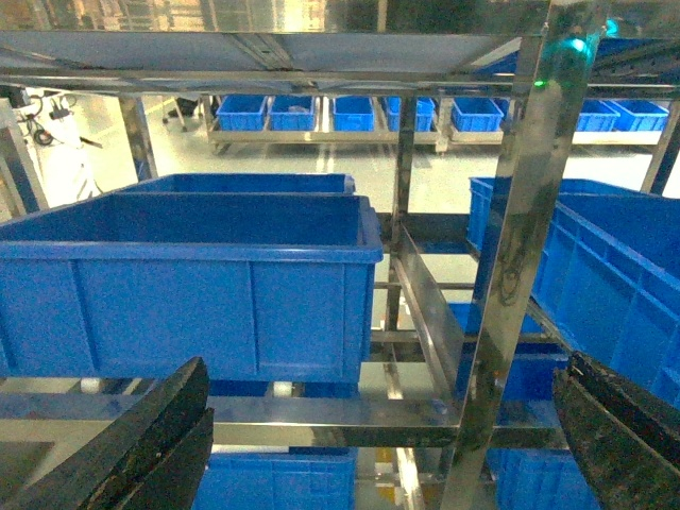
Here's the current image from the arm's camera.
The distance between the camera and the spot at pixel x=580, y=463 comes out to 98 mm.
When the spot at pixel x=231, y=476 and the spot at pixel x=238, y=420 are compared by distance to the camera, the closer is the spot at pixel x=238, y=420.
The camera is separated from the spot at pixel x=652, y=339 by 409 mm.
The range from the camera to the spot at pixel x=558, y=260 is 612 mm.
The range from the camera to the spot at pixel x=201, y=439 is 98 mm.
The z-distance from the camera to the spot at pixel x=242, y=294 is 463 mm.
